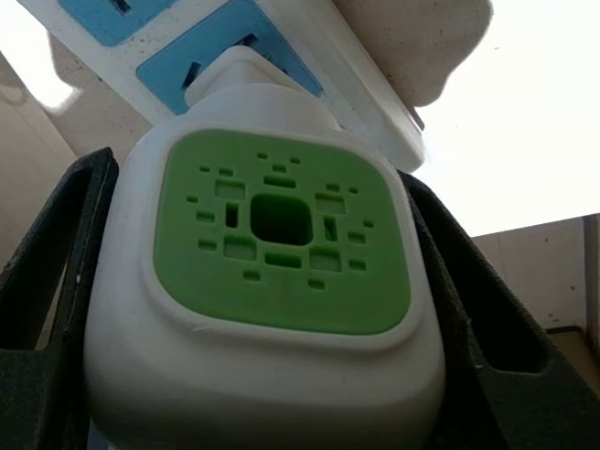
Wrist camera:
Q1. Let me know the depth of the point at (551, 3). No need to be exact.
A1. 0.21 metres

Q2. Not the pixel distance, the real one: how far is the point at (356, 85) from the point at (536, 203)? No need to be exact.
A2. 0.11 metres

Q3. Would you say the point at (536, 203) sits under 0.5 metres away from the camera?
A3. Yep

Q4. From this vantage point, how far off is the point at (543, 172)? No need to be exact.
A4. 0.26 metres

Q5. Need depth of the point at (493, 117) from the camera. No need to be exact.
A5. 0.24 metres

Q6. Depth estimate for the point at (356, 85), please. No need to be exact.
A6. 0.20 metres

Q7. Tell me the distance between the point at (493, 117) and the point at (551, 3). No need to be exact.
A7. 0.04 metres

